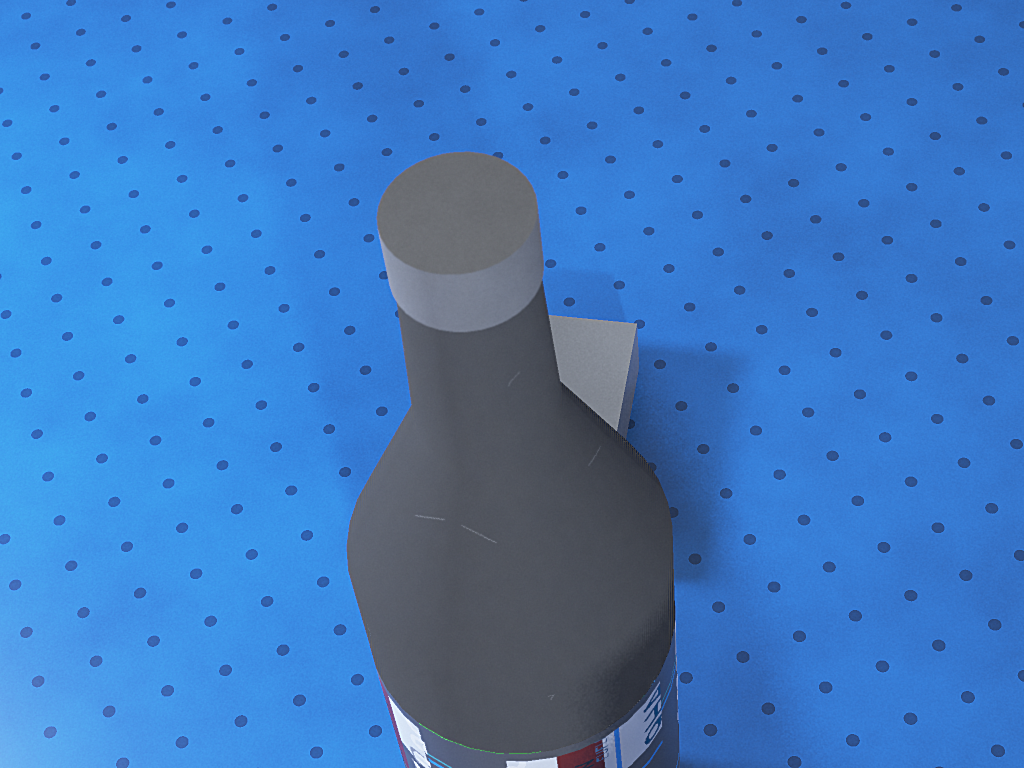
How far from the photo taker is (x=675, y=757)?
530mm

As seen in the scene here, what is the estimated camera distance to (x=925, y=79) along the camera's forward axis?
0.783m

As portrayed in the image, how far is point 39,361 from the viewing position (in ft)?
2.416

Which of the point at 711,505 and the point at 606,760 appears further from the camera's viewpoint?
the point at 711,505

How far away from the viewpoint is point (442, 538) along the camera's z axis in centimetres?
41.8

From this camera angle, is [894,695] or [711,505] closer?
[894,695]

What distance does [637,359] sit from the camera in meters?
0.704

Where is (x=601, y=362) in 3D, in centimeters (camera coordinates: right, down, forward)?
(3.1, -0.7, 68.3)

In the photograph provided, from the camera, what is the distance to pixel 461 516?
413 mm

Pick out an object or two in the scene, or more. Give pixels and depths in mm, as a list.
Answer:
- bottle (506, 510): 411 mm

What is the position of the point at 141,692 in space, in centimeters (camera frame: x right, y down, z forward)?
(-12.3, 10.2, 65.1)

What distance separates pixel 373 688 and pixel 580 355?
136 mm

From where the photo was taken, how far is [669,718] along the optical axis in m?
0.502

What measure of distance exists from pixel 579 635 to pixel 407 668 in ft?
0.138

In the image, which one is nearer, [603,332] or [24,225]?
[603,332]

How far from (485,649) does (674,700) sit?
92 mm

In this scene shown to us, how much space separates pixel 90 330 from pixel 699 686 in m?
0.272

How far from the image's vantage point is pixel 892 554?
25.91 inches
